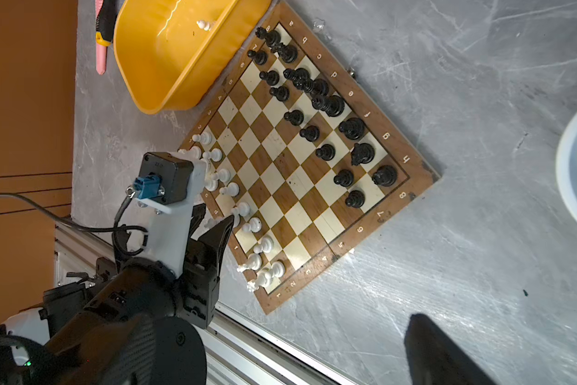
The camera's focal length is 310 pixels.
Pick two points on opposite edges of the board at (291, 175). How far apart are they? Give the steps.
Actual span ≈ 23.9 cm
Edges: (217, 90), (354, 247)
Span in the image = √((354 - 217)² + (247 - 90)²) = 208 px
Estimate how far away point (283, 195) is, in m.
0.343
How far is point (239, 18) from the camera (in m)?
0.340
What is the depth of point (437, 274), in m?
0.272
